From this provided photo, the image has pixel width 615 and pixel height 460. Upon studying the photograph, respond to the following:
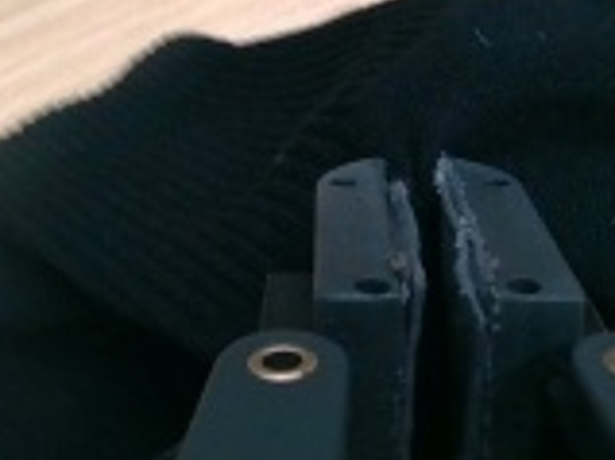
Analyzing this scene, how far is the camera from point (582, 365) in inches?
2.84

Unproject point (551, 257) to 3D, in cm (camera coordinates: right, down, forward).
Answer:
(2.5, 0.3, 8.4)

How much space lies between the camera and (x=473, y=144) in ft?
0.404

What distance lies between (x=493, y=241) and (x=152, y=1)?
16.6 centimetres

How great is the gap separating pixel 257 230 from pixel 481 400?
0.057m

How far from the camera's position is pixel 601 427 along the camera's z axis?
6.5cm

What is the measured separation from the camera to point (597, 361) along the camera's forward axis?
0.073 meters

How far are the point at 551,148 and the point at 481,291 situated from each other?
56 millimetres

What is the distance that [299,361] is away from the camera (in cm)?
7.4

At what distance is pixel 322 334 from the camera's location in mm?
79

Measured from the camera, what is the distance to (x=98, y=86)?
0.696 ft

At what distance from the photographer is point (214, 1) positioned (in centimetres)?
22.6

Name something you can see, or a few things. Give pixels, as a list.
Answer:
- black ribbed knitted cloth (148, 199)

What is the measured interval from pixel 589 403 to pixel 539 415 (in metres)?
0.012

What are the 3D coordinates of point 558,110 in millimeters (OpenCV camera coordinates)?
(38, -18, 125)
